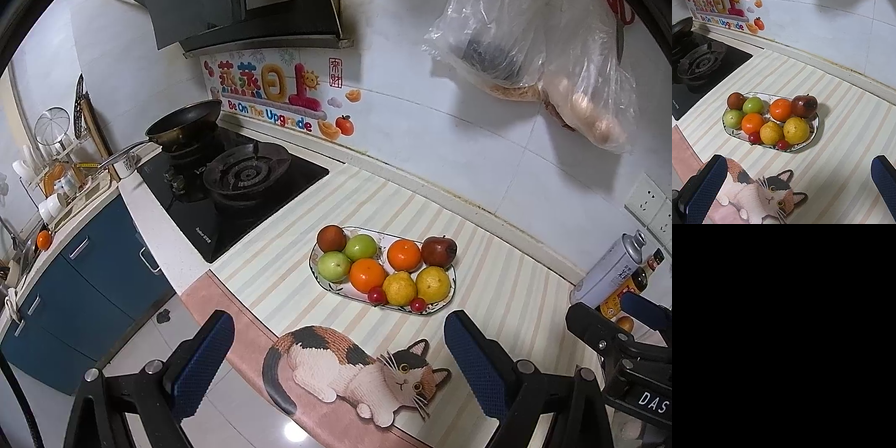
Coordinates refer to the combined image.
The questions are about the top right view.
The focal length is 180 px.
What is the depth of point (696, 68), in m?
0.690
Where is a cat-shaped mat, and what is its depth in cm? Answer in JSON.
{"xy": [757, 192], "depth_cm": 38.6}
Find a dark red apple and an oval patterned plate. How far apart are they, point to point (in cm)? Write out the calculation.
Dark red apple: at (804, 106), depth ≈ 42.6 cm
Oval patterned plate: at (815, 123), depth ≈ 45.9 cm
Offset across the image ≈ 5.1 cm
Depth offset = 45.9 - 42.6 = 3.3 cm
Straight-line distance = √(offset across the image² + depth offset²) = √(5.1² + 3.3²) = 6.1 cm
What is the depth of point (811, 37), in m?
0.551
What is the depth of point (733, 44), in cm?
80.8
